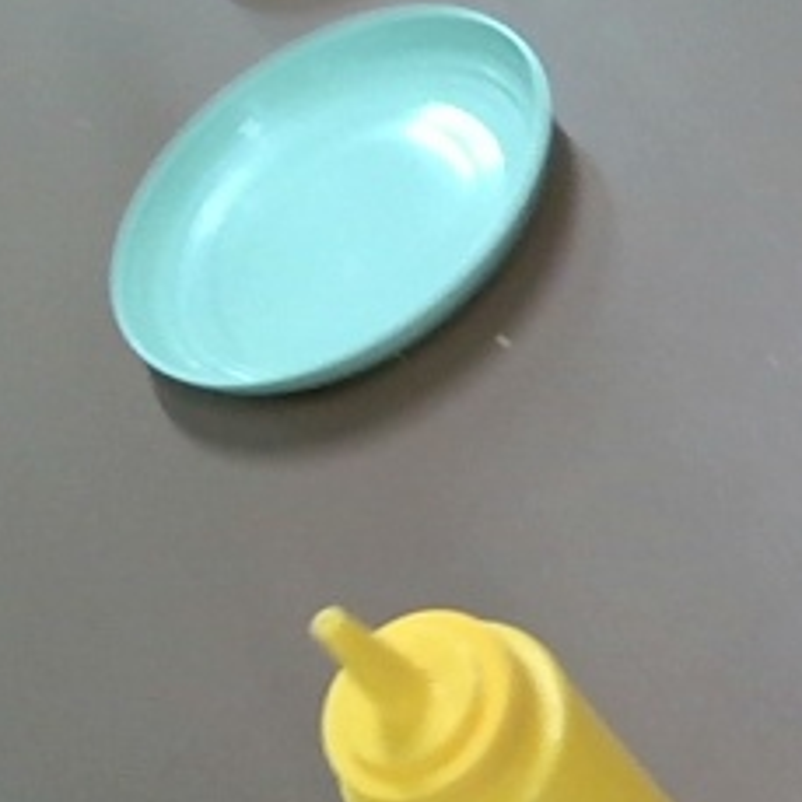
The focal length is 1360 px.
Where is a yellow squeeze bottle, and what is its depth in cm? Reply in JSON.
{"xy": [474, 765], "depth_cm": 23.5}
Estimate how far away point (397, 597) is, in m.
0.453
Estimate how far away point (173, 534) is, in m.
0.509
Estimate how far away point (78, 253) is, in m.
0.628
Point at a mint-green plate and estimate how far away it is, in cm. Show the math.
Position in the image: (334, 204)
Endpoints: (164, 373), (508, 28)
Size in the image = sqrt((508 - 164)^2 + (373 - 28)^2) = 487 px
True size: about 19.7 cm
Distance from the camera = focal length * true size / size in the image = 1360 * 19.7 / 487 = 55.0 cm
